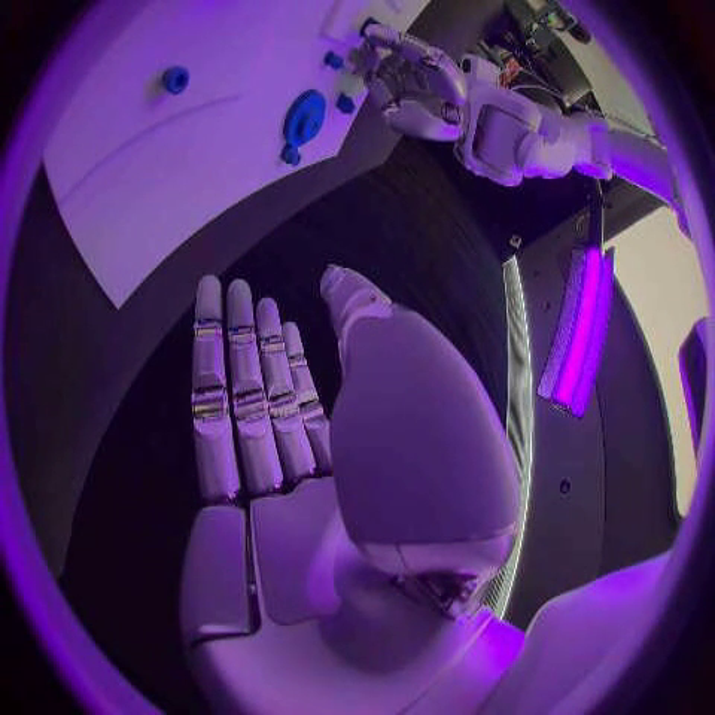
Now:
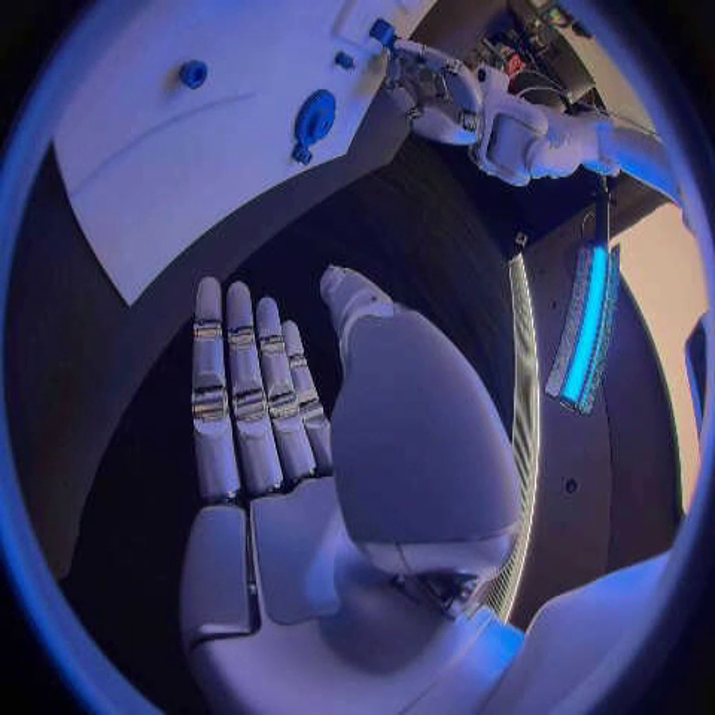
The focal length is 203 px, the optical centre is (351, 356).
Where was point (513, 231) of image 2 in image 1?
[507, 233]
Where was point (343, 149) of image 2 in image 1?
[334, 150]
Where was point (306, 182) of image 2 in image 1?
[296, 182]
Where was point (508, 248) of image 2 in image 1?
[502, 250]
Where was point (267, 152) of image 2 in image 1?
[256, 153]
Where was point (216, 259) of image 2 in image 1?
[204, 261]
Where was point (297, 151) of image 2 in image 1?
[285, 151]
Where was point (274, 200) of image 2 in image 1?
[264, 201]
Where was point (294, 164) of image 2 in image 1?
[283, 165]
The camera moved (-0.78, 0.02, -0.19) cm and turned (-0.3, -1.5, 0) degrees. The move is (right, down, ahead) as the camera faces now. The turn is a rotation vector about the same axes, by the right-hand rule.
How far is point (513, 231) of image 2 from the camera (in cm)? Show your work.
In image 1: (507, 233)
Lens distortion: too large to triangulate
Depth by eye ≈ 185.2 cm
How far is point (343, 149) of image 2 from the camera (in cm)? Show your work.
In image 1: (334, 150)
Lens distortion: small
Without the rotation = (334, 150) rotated by (0.3, 1.5, 0) degrees = (339, 148)
Shift in x = 339 − 343 = -4 px, too small to triangulate
Depth by eye ≈ 29.9 cm
